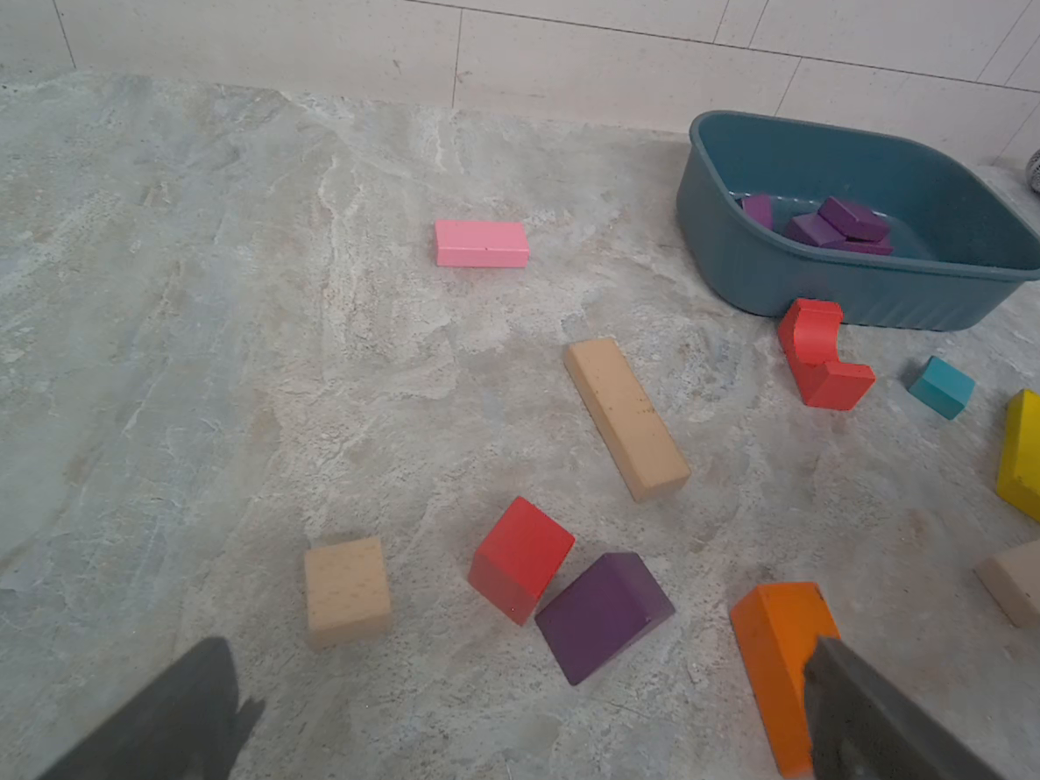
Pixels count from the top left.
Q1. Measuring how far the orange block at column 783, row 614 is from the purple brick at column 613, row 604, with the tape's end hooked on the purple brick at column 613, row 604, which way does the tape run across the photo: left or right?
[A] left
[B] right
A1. [B]

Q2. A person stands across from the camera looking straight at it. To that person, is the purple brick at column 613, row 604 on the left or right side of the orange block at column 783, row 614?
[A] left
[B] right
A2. [B]

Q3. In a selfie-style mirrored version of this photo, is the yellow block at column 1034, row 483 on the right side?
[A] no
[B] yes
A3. [A]

